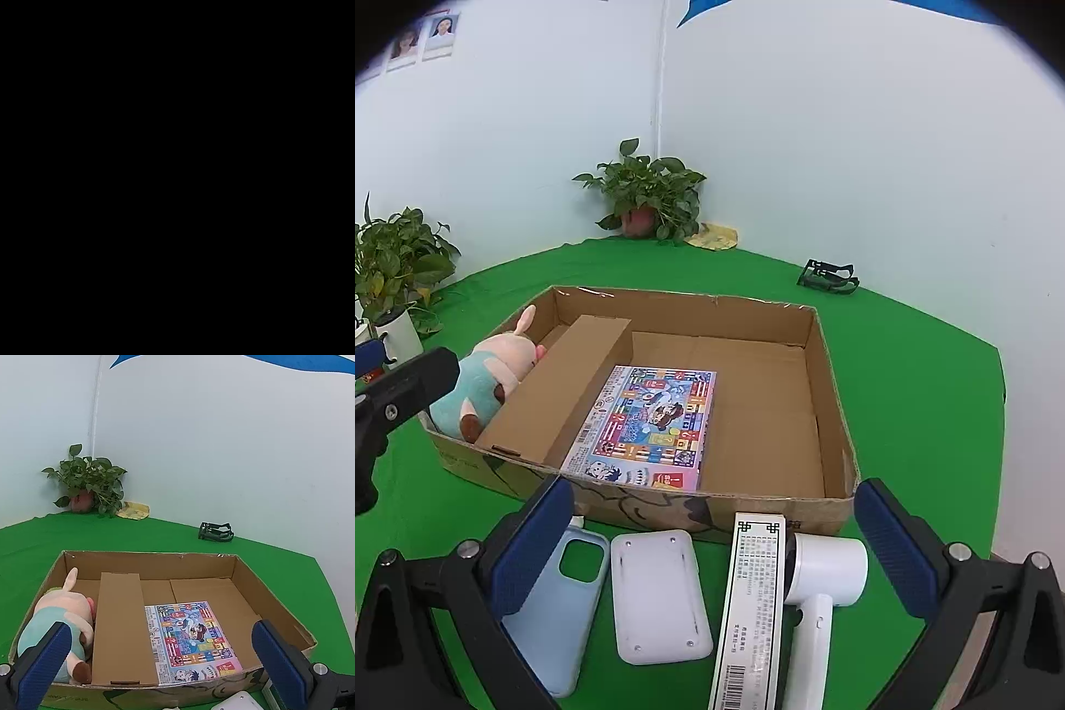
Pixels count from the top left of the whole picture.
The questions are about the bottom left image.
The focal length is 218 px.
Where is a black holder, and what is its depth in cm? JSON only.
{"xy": [215, 531], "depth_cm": 107.0}
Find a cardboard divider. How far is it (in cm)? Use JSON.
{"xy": [121, 623], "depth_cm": 34.0}
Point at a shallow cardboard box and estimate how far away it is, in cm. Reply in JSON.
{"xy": [270, 596], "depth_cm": 44.5}
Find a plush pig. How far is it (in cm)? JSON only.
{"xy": [61, 614], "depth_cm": 29.3}
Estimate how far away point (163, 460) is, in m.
1.183
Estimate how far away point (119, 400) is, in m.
1.129
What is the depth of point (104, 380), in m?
1.104
